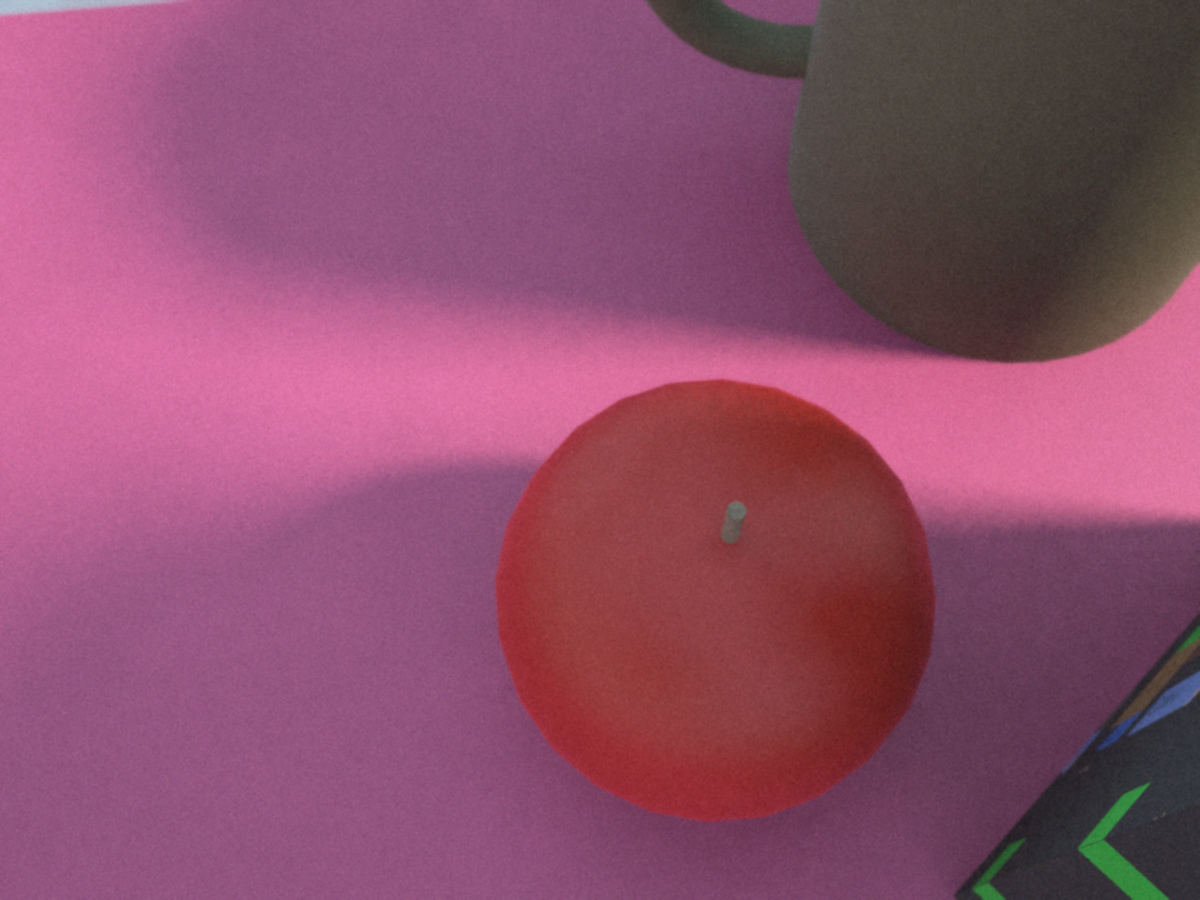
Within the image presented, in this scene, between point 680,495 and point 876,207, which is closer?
point 680,495

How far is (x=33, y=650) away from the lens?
0.26 metres

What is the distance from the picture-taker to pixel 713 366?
0.925 feet

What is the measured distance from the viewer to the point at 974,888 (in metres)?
0.23

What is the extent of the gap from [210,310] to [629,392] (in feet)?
0.27

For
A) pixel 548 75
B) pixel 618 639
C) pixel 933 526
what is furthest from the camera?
pixel 548 75

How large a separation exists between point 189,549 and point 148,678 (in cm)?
2.4

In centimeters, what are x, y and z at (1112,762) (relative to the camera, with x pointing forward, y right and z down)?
(21.3, 7.3, 4.5)

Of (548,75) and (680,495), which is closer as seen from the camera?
(680,495)

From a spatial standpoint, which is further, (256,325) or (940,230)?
(256,325)

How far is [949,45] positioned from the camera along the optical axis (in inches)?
8.33

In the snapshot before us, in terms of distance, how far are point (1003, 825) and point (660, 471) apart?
0.310 feet

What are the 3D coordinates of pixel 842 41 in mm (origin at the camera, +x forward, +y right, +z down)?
(240, 39, -66)

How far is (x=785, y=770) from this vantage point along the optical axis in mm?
209

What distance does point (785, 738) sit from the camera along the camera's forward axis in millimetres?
205

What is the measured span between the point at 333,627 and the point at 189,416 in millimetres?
50

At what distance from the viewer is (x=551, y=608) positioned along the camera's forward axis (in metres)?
0.21

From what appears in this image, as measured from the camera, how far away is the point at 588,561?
208 mm

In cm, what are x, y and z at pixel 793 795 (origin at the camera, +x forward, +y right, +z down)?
(21.6, 2.8, 5.0)

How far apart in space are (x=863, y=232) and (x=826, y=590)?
3.43 inches

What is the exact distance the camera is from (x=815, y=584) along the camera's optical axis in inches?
8.01

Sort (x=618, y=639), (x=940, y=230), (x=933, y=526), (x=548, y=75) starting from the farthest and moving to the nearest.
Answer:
(x=548, y=75)
(x=933, y=526)
(x=940, y=230)
(x=618, y=639)
